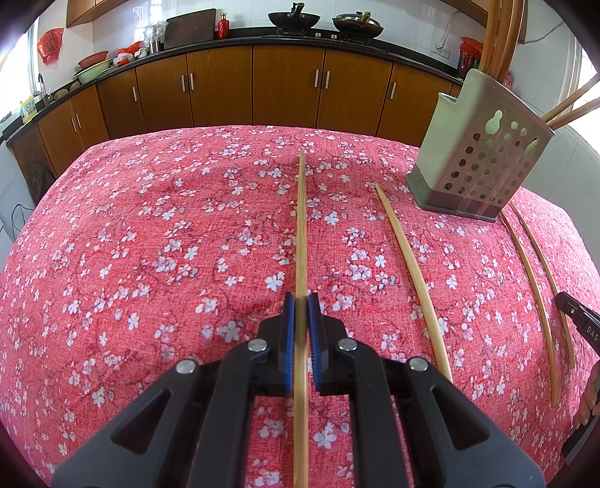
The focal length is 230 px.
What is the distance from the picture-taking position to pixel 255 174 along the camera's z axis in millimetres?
201

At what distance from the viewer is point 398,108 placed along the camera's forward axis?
109.6 cm

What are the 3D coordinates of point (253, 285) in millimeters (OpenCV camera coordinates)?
(-26, 24, 133)

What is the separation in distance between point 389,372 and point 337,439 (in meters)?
0.053

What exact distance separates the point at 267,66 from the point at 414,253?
1.255 meters

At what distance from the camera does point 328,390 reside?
67mm

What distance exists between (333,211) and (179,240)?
4.70 inches

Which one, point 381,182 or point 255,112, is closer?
point 381,182

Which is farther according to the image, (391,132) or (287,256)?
(391,132)

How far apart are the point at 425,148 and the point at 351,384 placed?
21.3 centimetres

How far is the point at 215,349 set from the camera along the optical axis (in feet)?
0.350

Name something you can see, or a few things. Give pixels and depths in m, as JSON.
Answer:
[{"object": "perforated grey utensil holder", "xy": [484, 158], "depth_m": 0.144}, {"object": "red floral tablecloth", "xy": [150, 233], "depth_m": 0.150}, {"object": "held chopstick", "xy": [301, 225], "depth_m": 0.160}]

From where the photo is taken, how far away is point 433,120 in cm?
16.4

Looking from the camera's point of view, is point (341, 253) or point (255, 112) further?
point (255, 112)

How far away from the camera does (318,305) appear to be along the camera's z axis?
108 mm

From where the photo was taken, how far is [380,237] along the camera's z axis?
0.167 metres

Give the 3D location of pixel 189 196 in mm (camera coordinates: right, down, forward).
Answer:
(-92, -41, 178)

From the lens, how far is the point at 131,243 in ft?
0.466
